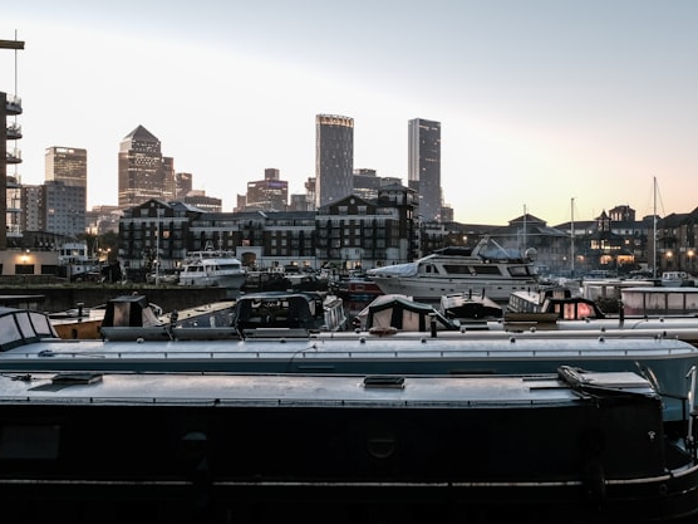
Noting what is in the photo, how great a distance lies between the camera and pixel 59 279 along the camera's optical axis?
224 ft

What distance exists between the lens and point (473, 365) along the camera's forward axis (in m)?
15.9

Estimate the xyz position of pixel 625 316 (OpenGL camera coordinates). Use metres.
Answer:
(11.09, -2.16, -28.72)

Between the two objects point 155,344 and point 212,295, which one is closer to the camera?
point 155,344

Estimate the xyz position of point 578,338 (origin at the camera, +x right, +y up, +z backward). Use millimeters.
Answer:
(5839, -1951, -18357)

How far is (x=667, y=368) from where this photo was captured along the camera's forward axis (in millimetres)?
15530

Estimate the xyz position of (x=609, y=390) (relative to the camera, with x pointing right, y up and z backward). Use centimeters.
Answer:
(409, -201, -1125)

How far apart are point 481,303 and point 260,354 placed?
15.6 meters

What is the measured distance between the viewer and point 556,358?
50.9 feet

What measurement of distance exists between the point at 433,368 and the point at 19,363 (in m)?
8.71

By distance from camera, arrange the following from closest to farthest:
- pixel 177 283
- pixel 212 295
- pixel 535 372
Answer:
pixel 535 372 → pixel 212 295 → pixel 177 283

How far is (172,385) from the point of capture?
1310 centimetres

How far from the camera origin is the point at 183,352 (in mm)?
16855

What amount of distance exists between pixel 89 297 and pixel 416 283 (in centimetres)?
2553

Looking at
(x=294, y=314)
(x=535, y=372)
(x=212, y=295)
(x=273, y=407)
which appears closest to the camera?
(x=273, y=407)

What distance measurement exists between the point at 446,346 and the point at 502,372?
169 centimetres

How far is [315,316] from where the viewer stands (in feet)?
85.5

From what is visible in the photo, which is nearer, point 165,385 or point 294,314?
point 165,385

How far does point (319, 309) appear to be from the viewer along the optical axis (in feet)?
87.9

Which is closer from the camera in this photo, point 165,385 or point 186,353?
point 165,385

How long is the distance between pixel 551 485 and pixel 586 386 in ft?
5.42

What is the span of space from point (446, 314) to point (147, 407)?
58.7 feet

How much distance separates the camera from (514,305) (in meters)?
39.7
